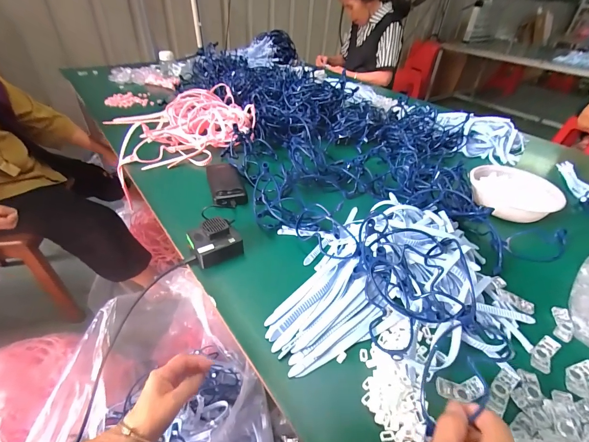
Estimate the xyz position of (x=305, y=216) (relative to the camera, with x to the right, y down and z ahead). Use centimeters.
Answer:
(2.2, -0.9, 59.4)

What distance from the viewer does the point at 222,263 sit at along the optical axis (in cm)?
51.5

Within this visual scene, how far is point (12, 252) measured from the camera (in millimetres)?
962

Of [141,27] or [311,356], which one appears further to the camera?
[141,27]

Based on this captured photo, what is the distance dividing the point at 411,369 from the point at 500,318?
0.178 metres

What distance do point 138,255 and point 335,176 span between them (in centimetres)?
85.1

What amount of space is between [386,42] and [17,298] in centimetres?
226.5

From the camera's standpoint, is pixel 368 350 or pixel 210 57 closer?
pixel 368 350

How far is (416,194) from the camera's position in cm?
66.3

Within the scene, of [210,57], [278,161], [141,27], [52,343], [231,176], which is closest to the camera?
[231,176]

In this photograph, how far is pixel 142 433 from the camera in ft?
1.172

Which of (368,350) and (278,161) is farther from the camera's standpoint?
(278,161)

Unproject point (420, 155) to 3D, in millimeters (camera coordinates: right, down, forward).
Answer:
(317, -164, 754)

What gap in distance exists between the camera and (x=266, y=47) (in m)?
1.961

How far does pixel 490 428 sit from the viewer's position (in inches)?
10.00

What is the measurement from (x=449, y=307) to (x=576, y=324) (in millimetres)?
198

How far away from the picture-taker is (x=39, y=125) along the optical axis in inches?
43.91

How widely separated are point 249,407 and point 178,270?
47.9 centimetres

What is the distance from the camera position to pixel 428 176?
73.9cm

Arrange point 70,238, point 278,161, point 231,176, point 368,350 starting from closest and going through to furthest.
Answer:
point 368,350, point 231,176, point 278,161, point 70,238

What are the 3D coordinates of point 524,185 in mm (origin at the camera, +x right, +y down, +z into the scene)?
(548, -83, 712)

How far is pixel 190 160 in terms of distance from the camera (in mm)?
803

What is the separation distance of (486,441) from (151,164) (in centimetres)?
82.3
